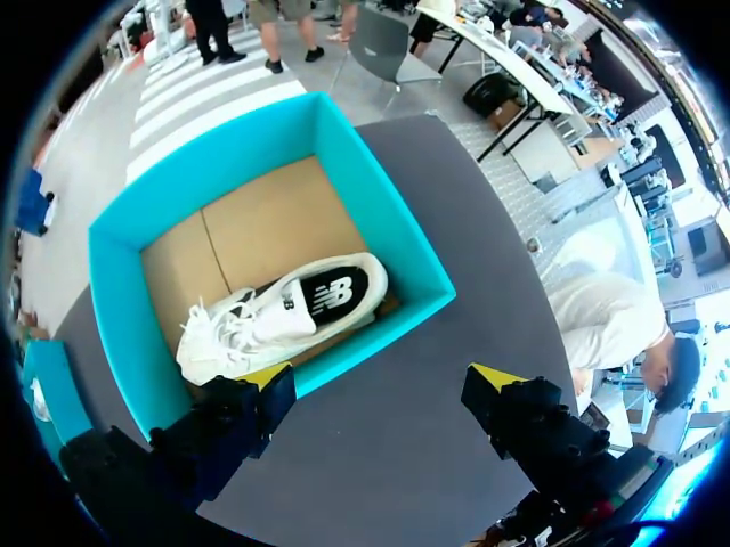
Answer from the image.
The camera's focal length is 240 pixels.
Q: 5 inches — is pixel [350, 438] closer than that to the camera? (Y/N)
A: N
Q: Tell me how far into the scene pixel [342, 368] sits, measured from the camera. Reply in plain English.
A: The photo places pixel [342, 368] at a depth of 7.4 inches.
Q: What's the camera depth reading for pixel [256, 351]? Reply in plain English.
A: The camera sees pixel [256, 351] at a depth of 8.2 inches.
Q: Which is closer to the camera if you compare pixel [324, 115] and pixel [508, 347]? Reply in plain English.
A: The nearer to the camera, of pixel [324, 115] and pixel [508, 347], is pixel [324, 115].
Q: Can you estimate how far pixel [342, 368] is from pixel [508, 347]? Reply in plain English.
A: Pixel [508, 347] and pixel [342, 368] sit about 13.5 inches from each other.
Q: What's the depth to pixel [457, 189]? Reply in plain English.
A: The distance from the camera to pixel [457, 189] is 16.9 inches.
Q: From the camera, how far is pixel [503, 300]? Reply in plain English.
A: Pixel [503, 300] appears at a camera distance of 16.0 inches.
